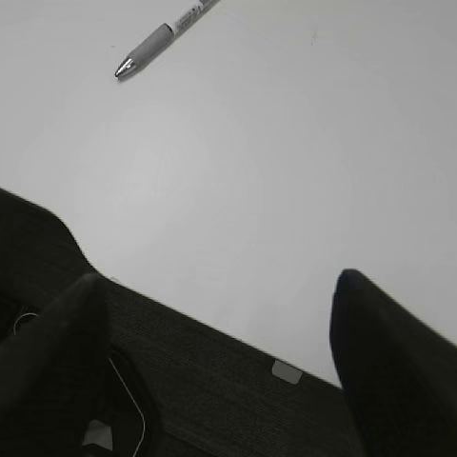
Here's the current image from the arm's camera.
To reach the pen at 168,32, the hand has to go left.
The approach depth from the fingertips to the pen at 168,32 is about 27 cm.
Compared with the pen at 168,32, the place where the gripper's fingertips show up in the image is lower.
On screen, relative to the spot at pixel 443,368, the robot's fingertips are higher.
